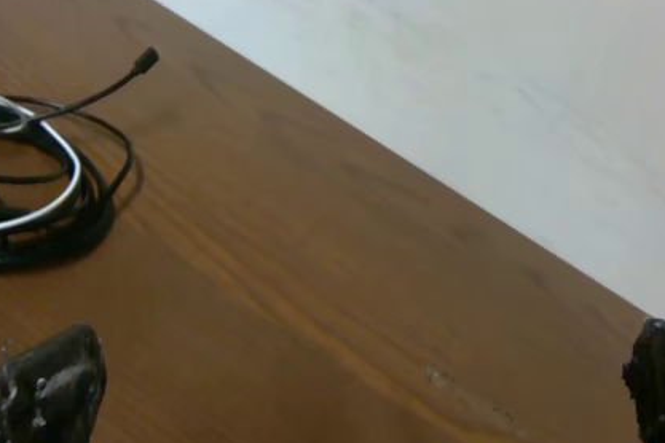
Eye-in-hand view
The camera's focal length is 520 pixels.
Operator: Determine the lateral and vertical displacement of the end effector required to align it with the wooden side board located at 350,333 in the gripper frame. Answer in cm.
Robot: left by 0.8, down by 16.3
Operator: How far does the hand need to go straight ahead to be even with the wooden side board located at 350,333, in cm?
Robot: 20.6
